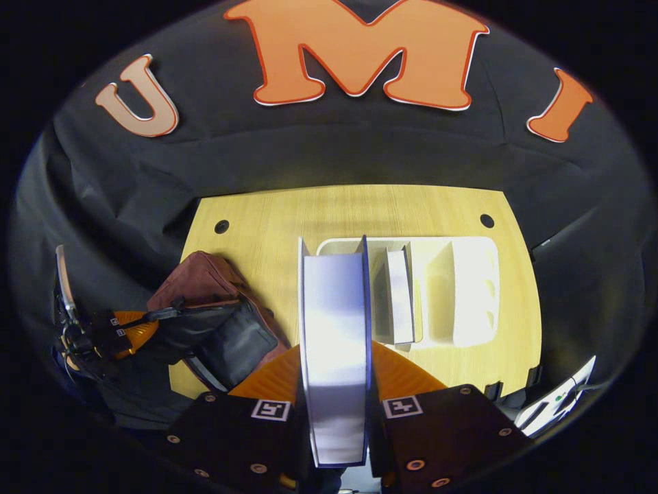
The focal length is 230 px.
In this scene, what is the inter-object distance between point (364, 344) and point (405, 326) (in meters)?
0.19

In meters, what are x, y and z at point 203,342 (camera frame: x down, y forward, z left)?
(0.281, 0.459, 0.328)

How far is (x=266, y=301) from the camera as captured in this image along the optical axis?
52.6 centimetres

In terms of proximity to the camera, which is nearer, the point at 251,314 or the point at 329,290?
the point at 329,290

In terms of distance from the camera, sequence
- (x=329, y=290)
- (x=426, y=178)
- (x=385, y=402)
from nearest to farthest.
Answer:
(x=385, y=402), (x=329, y=290), (x=426, y=178)

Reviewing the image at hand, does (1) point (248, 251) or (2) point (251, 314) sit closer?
(2) point (251, 314)

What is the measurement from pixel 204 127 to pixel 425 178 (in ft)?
1.89

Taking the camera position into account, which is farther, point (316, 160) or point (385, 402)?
point (316, 160)

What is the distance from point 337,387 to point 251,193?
0.71m

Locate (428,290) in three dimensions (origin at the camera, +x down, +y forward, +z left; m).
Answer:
(0.118, 0.487, -0.240)

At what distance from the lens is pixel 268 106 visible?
300mm

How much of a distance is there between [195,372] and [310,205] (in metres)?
0.66

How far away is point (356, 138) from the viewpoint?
0.40 m

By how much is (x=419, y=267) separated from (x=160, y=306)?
0.66 m

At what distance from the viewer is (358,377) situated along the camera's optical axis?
9.6 cm

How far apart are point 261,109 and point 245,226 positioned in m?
0.41

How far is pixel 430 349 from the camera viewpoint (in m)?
0.43

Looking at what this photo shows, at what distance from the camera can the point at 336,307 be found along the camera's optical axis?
11.0 centimetres

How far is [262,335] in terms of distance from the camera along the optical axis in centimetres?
45.4

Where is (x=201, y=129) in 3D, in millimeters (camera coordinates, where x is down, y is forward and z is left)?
(-277, 336, 260)

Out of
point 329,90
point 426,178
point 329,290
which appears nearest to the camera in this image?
point 329,290

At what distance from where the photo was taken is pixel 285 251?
0.58m

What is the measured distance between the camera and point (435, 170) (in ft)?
1.65
